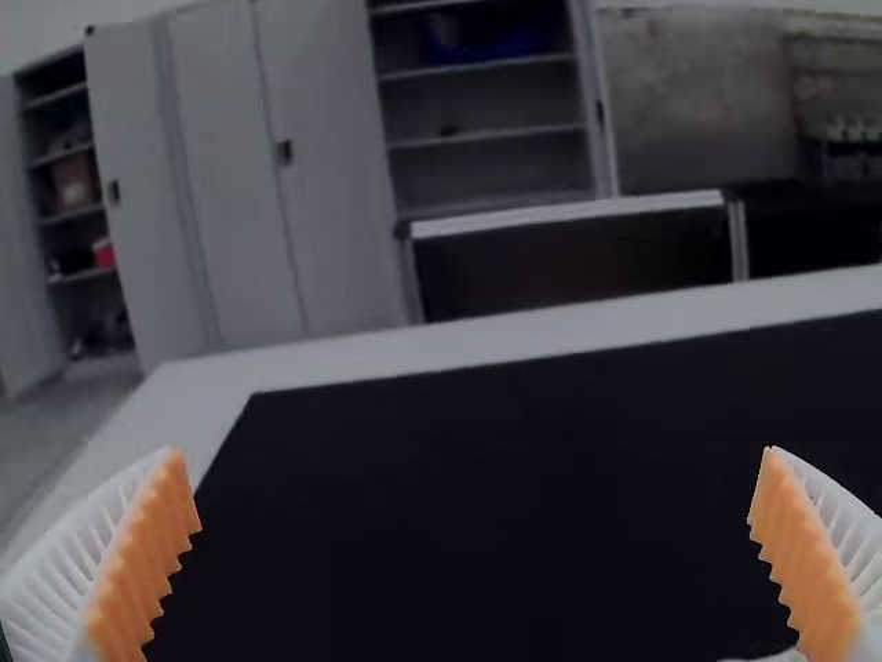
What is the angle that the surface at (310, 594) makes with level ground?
1 deg

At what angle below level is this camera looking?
16 deg

